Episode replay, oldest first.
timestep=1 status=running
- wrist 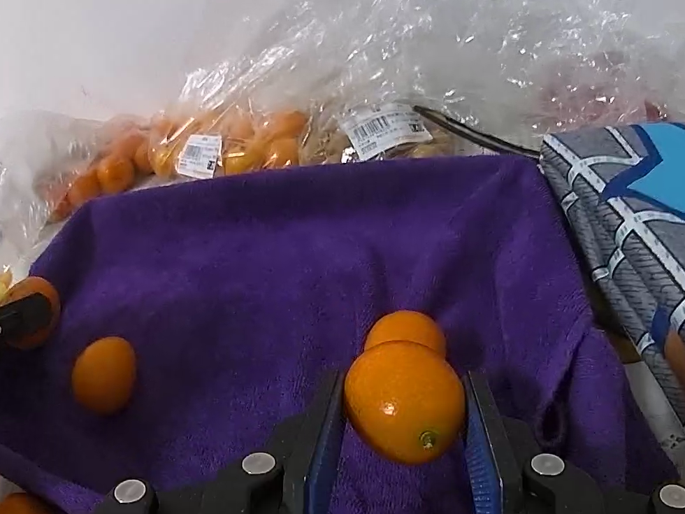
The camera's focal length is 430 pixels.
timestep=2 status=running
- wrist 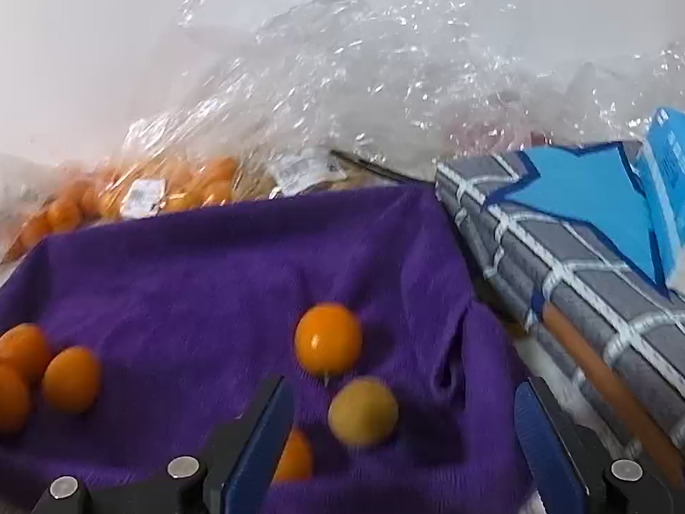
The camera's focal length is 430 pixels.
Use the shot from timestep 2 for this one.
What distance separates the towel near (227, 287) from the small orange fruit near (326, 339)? Close to 11.0cm.
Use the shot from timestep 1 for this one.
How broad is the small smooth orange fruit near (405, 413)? 3.4cm, roughly.
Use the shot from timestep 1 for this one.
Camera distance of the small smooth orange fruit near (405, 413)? About 10.0cm from the camera.
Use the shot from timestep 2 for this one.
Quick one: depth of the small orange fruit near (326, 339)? The small orange fruit near (326, 339) sits about 18.8cm away.
